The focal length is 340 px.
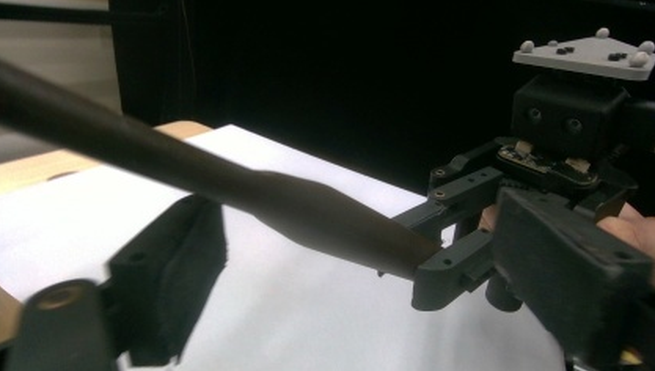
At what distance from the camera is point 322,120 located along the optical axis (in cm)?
115.4

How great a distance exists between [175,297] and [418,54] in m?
0.985

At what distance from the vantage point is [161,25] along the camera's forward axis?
46.44 inches

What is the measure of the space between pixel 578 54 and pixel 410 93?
2.740 feet

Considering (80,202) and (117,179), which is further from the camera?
(117,179)

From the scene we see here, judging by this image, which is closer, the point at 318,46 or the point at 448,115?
the point at 448,115

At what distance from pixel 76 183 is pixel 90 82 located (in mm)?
1353

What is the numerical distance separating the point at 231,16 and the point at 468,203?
1.320 m

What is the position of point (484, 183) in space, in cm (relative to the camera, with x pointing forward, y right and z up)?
(18.1, 8.3, 0.1)

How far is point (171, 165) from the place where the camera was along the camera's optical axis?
6.6 cm

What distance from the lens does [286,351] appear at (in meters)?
0.234

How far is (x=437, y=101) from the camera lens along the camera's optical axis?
3.088 feet

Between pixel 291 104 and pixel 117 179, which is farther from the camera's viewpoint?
pixel 291 104

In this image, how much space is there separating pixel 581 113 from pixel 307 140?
1087 mm

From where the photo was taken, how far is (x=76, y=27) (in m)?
1.283

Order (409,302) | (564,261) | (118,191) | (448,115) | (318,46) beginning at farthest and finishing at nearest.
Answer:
1. (318,46)
2. (448,115)
3. (118,191)
4. (409,302)
5. (564,261)

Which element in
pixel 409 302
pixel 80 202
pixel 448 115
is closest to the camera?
pixel 409 302

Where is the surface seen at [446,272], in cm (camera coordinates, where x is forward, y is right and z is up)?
(12.5, 4.4, -3.2)

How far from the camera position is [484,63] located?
862 mm

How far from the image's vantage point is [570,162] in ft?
0.574

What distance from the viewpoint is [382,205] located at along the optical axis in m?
0.437

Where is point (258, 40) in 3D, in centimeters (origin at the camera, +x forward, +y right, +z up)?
(121.6, -24.8, 52.1)

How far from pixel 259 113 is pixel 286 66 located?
0.232m
